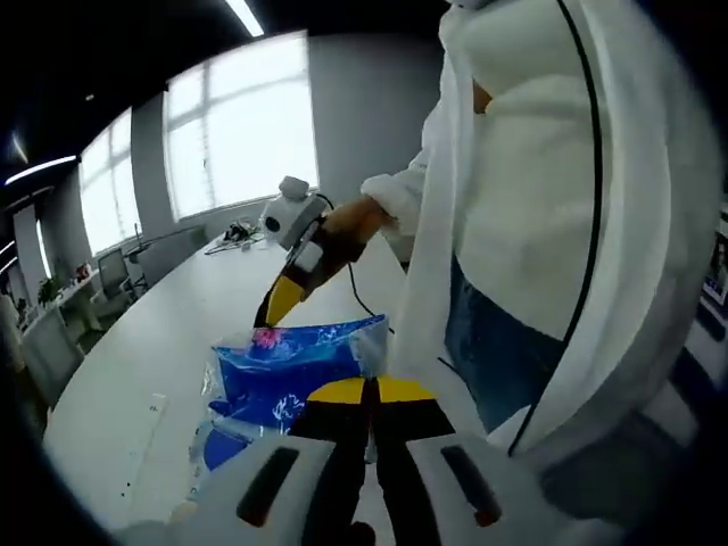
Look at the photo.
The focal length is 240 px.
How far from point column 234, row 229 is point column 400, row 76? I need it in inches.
About 80.6 inches.
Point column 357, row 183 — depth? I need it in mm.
About 2158 millimeters.
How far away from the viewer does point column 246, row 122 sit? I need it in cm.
About 177.7 centimeters.
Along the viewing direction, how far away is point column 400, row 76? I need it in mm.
About 1773 millimeters.
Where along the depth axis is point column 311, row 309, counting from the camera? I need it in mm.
About 581 millimeters.
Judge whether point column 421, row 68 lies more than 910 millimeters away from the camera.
Yes.
